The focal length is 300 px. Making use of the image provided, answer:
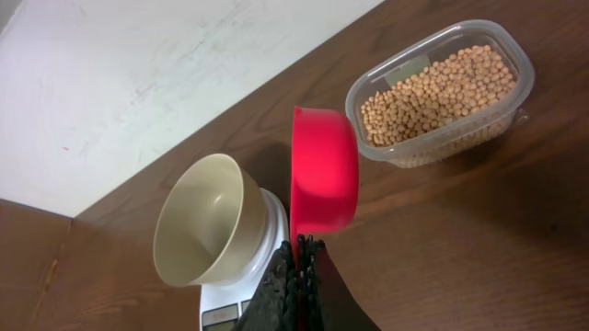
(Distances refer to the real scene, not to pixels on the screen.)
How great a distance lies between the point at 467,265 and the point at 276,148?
313 millimetres

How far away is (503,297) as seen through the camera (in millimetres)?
237

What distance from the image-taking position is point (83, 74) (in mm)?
550

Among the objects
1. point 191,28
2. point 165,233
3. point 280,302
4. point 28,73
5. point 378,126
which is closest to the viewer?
point 280,302

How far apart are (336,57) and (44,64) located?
1.703 feet

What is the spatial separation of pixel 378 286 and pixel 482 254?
10.0 cm

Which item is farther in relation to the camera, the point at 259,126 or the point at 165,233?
the point at 259,126

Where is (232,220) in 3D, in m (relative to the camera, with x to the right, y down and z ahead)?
(-0.083, 0.079, 0.420)

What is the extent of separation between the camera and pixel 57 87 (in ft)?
1.87

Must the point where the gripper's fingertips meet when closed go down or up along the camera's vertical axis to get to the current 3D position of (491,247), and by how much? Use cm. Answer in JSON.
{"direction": "down", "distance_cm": 3.8}

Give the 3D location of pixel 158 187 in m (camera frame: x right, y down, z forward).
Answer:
(-0.307, 0.054, 0.688)

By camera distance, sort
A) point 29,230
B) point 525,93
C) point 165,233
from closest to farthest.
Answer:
point 525,93
point 165,233
point 29,230

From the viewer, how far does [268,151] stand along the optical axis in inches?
19.65

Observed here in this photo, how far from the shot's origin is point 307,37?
1.733ft

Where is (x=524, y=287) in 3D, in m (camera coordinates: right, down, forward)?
(0.183, 0.097, 0.232)

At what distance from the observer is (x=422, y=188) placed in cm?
31.5

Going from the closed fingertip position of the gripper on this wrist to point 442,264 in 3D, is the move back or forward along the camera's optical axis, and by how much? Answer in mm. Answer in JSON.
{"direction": "forward", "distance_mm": 179}

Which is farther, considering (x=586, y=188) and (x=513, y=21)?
(x=513, y=21)

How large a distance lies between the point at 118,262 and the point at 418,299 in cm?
63.2

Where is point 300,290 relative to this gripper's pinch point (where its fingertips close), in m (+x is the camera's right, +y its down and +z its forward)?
(0.002, -0.003, -0.020)

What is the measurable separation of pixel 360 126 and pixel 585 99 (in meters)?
0.20

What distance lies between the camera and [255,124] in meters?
0.56

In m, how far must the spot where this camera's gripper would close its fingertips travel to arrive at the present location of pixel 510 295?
0.23

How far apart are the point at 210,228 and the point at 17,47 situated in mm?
458

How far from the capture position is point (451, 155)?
0.31 m

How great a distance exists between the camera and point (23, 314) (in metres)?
0.79

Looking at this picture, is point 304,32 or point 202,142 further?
point 202,142
